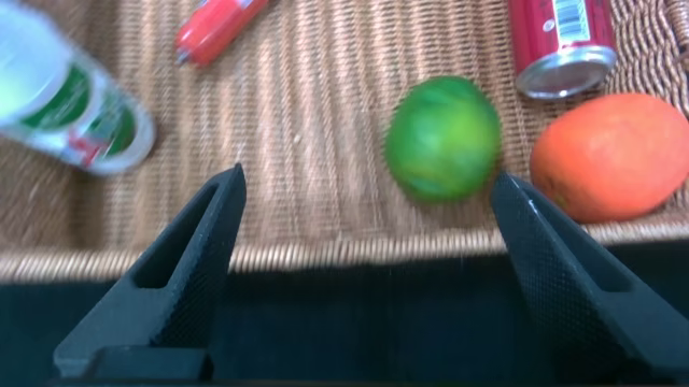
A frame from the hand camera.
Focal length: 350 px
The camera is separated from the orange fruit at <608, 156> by 180 mm.
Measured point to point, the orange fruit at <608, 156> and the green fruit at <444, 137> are 84 mm apart.
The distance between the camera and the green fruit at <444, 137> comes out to 192 mm.
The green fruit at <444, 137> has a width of 69 mm.
